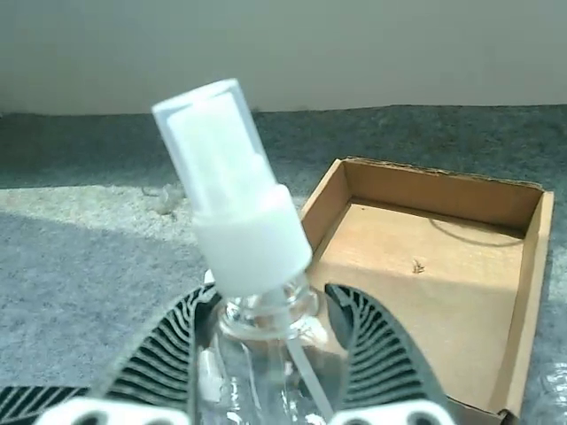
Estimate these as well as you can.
Find the real distance, not the image one, between the spot at pixel (109, 302) and the capped bottle at (267, 332). Use a full sentence.
The segment joining the spot at pixel (109, 302) and the capped bottle at (267, 332) has a length of 27.1 cm.

Any idea how far the spot at pixel (246, 21) is from the spot at pixel (62, 182)? Use a full sentence.
The estimated distance from the spot at pixel (62, 182) to the spot at pixel (246, 21) is 28.0 cm.

Find which of the spot at pixel (540, 24) and the capped bottle at (267, 332) lies farther from the camera. Use a full sentence.
Between the spot at pixel (540, 24) and the capped bottle at (267, 332), the more distant from the lens is the spot at pixel (540, 24).

Which of the spot at pixel (31, 240) and the spot at pixel (19, 357) is at the front, depth-wise? Use a full sentence.
Of the spot at pixel (31, 240) and the spot at pixel (19, 357), the shallower in depth is the spot at pixel (19, 357).

What is the distance between the camera and the spot at pixel (109, 302)? Use a full sentence.
The spot at pixel (109, 302) sits 32.6 cm from the camera.

I want to know how far the spot at pixel (62, 182) is from the camera. Use a full sentence.
The depth of the spot at pixel (62, 182) is 46.8 cm.

